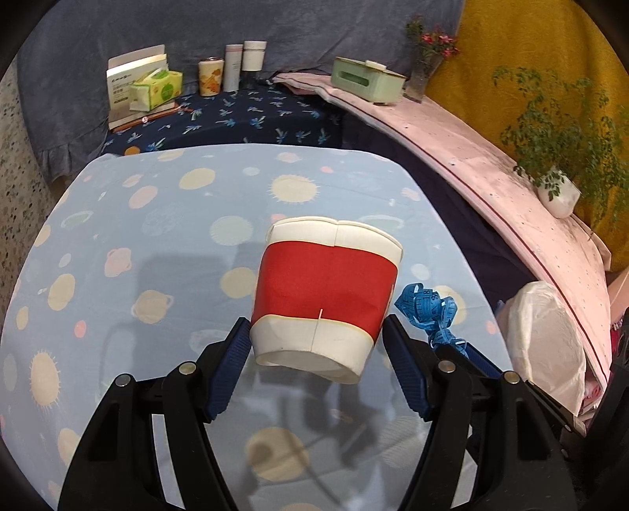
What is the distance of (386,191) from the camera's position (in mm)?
358

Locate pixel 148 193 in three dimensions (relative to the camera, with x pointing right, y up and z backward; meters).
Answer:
(-0.231, 0.086, -0.268)

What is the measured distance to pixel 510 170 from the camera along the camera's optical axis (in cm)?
57.9

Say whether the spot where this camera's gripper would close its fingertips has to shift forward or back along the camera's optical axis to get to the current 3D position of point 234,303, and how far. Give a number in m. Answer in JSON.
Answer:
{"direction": "forward", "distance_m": 0.072}

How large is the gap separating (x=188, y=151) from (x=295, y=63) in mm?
722

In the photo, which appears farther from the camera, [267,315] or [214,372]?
[267,315]

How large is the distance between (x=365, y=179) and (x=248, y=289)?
0.851 feet

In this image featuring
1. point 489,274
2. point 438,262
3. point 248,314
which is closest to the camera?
point 248,314

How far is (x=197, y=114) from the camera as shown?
51.4cm

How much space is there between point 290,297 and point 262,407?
0.363 feet

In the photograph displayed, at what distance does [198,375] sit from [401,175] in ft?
1.444

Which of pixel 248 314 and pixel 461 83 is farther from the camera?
pixel 461 83

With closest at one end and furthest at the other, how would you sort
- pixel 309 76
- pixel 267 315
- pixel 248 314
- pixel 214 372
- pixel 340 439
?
pixel 214 372, pixel 267 315, pixel 340 439, pixel 248 314, pixel 309 76

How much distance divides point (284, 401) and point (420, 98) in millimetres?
1194

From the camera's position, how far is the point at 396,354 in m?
0.095

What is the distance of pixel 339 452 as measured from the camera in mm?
138

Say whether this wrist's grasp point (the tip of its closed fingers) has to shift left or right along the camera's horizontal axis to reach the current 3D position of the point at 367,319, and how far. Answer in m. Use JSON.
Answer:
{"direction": "right", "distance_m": 0.023}

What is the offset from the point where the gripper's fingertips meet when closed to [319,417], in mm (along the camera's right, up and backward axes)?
(4, -89, -24)

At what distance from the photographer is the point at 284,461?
12.8cm

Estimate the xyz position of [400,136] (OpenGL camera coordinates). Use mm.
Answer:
(194, 272, -479)

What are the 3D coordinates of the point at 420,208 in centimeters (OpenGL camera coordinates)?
(16.6, 7.3, -35.0)

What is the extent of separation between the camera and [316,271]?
0.116 m

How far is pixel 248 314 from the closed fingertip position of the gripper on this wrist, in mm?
90

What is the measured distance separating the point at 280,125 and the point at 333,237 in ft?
1.922

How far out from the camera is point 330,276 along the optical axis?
0.114 m

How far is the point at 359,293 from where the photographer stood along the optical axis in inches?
4.33

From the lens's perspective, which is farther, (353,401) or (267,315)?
(353,401)
